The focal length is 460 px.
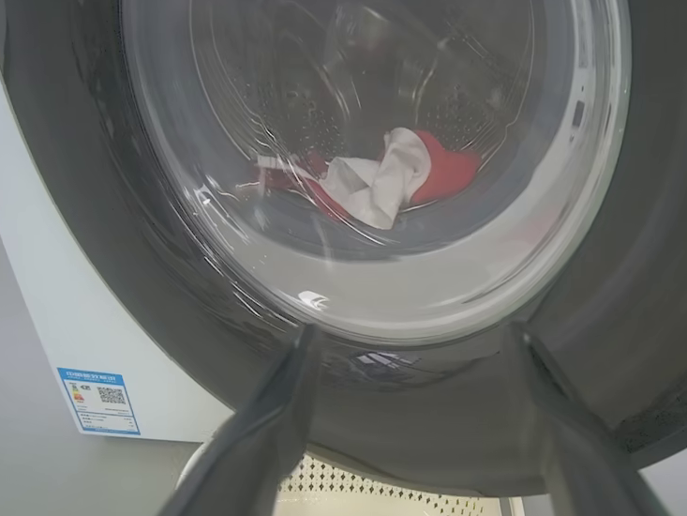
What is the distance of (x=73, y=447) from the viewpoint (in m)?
0.591

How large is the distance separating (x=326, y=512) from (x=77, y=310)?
13.44 inches

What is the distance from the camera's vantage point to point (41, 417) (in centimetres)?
62.3

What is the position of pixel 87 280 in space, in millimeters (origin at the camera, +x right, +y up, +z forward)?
(-229, -21, 442)

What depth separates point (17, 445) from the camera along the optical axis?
591 millimetres

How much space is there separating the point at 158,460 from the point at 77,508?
0.091m

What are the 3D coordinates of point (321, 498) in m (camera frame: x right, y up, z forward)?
(-0.026, -0.283, 0.536)

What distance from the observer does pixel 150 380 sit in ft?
1.695

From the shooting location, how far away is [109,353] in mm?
496

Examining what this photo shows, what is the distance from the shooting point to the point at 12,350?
28.00 inches

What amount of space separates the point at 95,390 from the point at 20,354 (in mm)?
255

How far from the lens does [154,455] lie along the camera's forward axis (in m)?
0.587

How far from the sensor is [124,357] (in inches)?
19.60

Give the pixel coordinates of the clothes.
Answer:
(392, 177)
